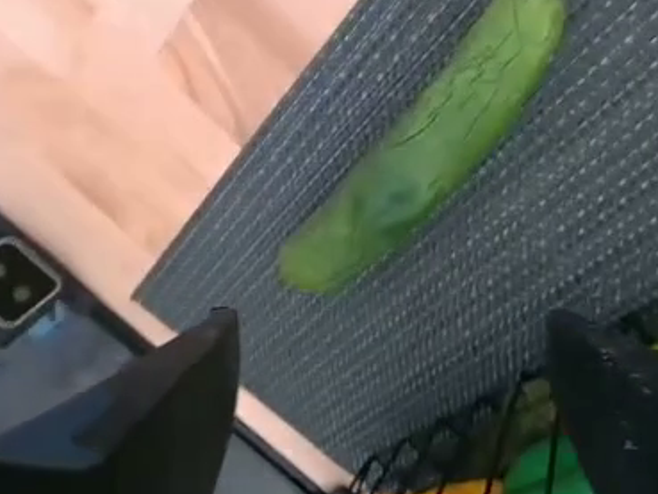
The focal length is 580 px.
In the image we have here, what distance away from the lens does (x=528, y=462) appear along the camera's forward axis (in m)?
0.220

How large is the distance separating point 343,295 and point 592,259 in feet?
0.392

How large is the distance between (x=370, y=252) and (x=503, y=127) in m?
0.073

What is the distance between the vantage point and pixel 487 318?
0.913ft

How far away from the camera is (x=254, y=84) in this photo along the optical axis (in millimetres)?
255

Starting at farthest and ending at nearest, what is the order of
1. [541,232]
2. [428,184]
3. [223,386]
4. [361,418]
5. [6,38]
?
1. [361,418]
2. [6,38]
3. [541,232]
4. [428,184]
5. [223,386]

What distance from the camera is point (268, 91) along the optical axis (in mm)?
254

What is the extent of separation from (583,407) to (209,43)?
217mm

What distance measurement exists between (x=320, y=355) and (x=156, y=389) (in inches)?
9.94

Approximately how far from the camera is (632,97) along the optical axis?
212 mm

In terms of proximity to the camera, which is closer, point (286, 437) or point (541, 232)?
point (541, 232)

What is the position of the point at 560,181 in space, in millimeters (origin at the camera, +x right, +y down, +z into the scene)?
(96, -27, 236)

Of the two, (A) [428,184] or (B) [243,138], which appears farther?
(B) [243,138]

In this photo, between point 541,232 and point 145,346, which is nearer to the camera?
point 541,232

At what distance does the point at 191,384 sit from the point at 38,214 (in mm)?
294

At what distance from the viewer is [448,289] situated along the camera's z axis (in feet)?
0.908

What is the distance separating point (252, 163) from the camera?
274 millimetres

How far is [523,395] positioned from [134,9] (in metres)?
0.256

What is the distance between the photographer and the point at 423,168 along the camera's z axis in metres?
0.211

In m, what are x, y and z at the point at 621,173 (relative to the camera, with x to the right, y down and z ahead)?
(0.118, -0.029, 0.227)

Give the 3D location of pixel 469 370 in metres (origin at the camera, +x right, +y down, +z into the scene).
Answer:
(0.073, 0.063, 0.296)

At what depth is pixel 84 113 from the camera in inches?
11.37

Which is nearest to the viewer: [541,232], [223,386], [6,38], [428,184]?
[223,386]
